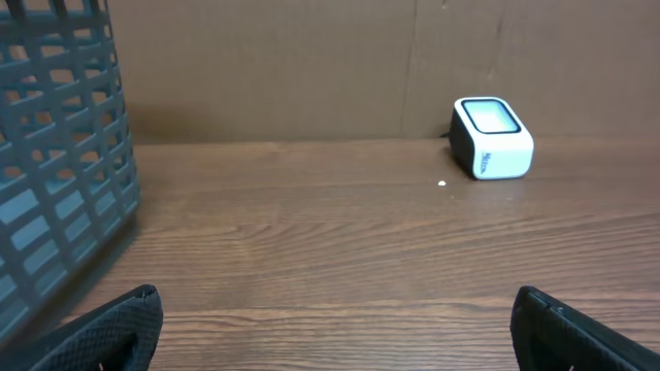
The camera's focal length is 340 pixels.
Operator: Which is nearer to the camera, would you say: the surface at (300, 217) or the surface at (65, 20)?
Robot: The surface at (65, 20)
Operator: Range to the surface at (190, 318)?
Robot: Around 0.287 metres
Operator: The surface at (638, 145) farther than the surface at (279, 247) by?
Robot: Around 0.229 metres
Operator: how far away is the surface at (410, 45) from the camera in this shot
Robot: Around 0.550 metres
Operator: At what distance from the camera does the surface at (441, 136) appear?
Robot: Around 0.632 metres
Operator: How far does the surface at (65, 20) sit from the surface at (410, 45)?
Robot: Around 0.460 metres
